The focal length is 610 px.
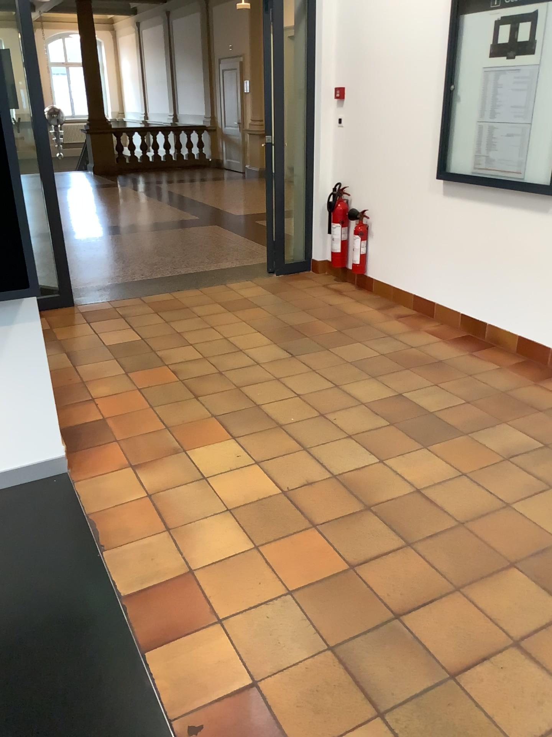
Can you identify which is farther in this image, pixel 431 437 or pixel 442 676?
pixel 431 437

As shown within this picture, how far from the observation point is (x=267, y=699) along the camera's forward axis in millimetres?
1657

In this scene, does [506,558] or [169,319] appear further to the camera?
[169,319]

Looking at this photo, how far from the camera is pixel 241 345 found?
4.02 meters

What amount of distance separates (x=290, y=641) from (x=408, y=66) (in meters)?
3.84

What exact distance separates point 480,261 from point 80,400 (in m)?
2.64

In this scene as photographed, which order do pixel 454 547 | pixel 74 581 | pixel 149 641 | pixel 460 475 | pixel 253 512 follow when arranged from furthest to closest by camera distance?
pixel 460 475, pixel 253 512, pixel 454 547, pixel 74 581, pixel 149 641

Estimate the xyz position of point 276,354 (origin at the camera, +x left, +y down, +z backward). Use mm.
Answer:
(-8, -40, -3887)

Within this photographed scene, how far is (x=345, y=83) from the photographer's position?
498cm

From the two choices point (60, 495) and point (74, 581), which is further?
point (60, 495)

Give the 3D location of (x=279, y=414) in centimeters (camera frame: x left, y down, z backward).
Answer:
(-2, 28, -315)

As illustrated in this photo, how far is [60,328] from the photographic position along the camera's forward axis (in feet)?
14.1

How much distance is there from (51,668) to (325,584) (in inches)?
34.2

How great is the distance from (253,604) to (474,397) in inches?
73.9

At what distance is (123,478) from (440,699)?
1.52 metres

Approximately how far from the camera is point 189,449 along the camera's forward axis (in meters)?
2.84

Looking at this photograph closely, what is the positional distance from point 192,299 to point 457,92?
7.83 ft

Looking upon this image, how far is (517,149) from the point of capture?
3545 mm

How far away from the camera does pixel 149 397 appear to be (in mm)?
3316

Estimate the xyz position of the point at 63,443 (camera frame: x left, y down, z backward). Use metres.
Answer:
(1.00, 0.39, -2.89)

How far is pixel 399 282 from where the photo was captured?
15.7ft

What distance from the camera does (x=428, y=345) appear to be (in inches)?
158

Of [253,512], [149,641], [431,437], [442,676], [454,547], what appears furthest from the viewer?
[431,437]
